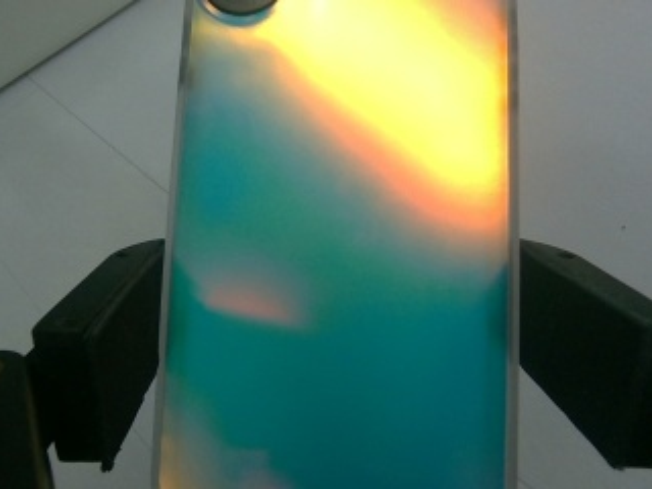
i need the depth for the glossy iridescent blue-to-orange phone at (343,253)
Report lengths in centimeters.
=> about 8.3 cm
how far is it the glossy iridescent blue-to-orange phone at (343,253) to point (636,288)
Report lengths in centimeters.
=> about 18.3 cm
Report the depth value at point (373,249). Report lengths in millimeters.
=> about 84 mm
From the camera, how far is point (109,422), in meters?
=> about 0.064 m
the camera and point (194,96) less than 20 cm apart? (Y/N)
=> Y
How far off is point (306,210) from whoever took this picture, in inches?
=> about 3.3 in
